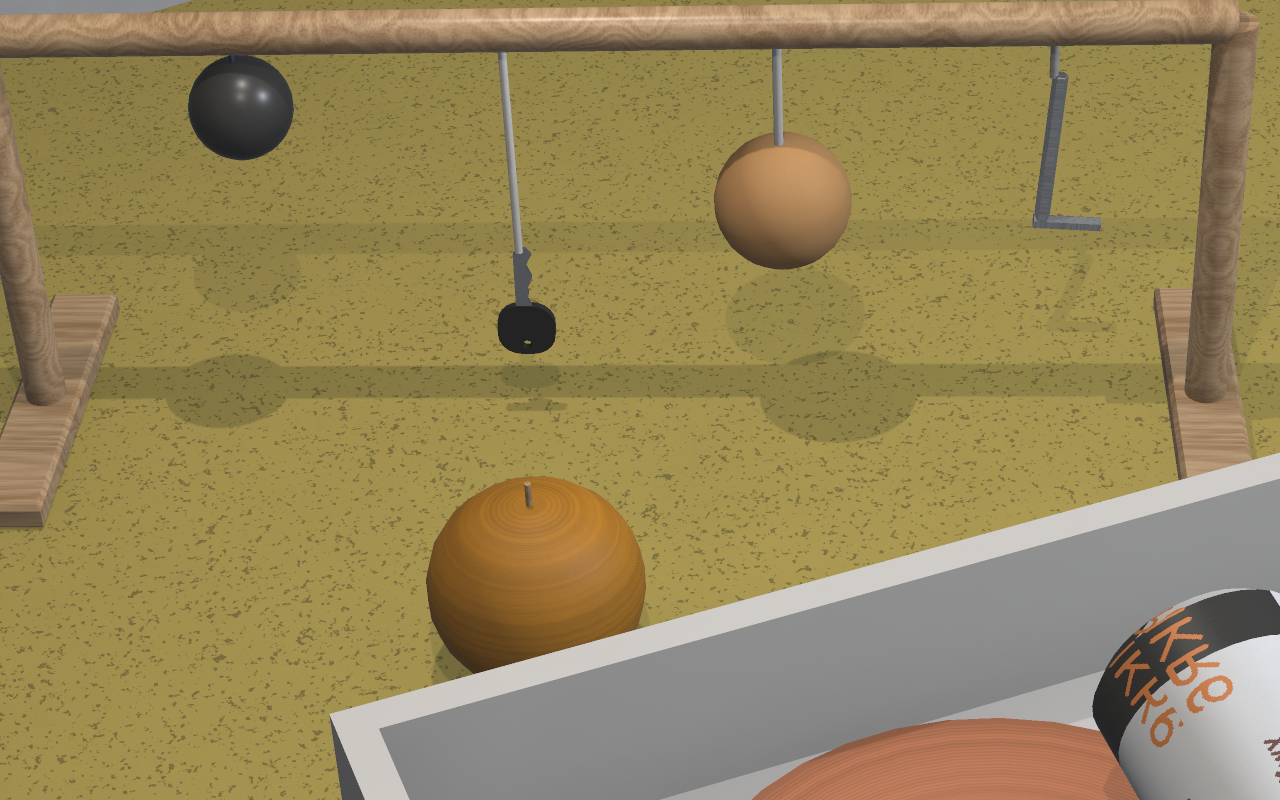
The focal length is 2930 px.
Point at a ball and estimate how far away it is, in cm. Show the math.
Position in the image: (240, 107)
Endpoints: (188, 107), (293, 107)
Size in the image = 293 - 188 = 105 px
Actual size ≈ 4.2 cm
Distance = focal length * actual size / size in the image = 2930 * 4.2 / 105 = 117.2 cm
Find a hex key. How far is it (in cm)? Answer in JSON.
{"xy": [1050, 167], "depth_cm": 119.0}
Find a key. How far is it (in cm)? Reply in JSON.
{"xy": [525, 315], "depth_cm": 125.1}
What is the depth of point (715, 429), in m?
1.269
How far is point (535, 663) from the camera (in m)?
1.039
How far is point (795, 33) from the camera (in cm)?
115.3
